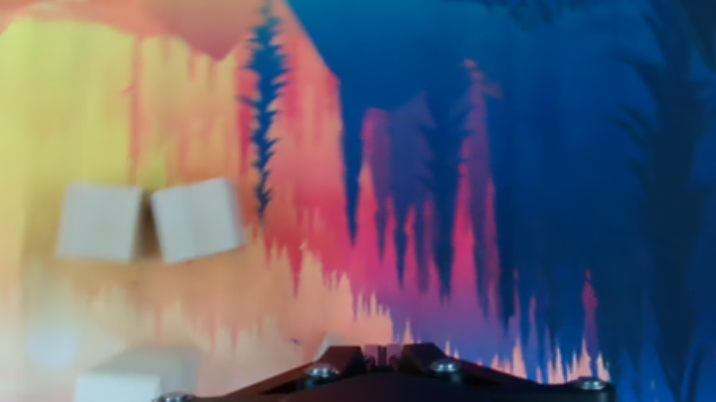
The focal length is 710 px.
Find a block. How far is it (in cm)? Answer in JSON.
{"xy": [197, 209], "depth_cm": 29.9}
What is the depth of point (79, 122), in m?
0.328
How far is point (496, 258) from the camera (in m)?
0.333
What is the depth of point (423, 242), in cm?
33.2
